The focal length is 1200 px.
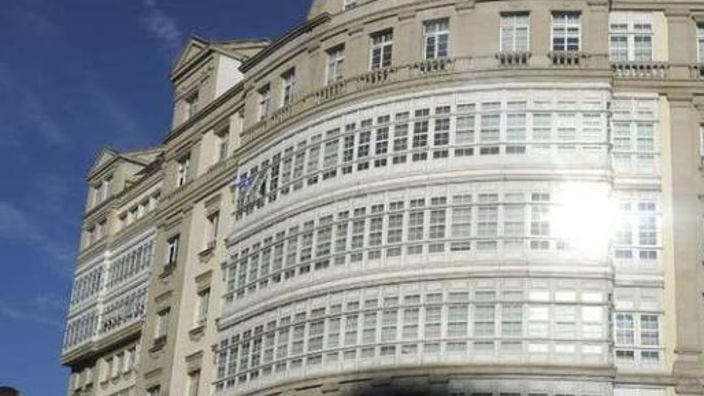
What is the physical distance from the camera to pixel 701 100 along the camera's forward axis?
148 ft

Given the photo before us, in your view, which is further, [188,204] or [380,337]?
[188,204]

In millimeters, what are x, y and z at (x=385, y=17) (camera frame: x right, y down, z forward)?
(1412, -7578, 50468)

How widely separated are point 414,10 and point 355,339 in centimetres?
1405

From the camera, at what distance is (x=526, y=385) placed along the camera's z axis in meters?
41.4

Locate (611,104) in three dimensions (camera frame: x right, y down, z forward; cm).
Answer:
(990, -356, 4545)

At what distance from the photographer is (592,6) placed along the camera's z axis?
1848 inches

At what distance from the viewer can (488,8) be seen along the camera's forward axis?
4823 centimetres

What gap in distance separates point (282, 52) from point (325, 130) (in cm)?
663

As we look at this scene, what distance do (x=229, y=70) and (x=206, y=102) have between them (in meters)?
2.03

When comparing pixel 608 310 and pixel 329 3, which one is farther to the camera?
pixel 329 3

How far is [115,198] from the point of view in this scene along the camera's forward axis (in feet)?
233

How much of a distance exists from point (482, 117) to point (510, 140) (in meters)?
1.56

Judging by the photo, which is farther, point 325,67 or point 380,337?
point 325,67

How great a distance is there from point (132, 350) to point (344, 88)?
851 inches

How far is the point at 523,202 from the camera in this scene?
44.0 metres

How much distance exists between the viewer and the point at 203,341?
5431 cm

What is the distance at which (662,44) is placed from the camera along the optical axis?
46600 mm

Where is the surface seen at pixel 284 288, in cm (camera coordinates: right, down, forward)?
(-274, 366, 4892)

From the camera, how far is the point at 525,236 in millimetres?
43475

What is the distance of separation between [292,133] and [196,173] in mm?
10022
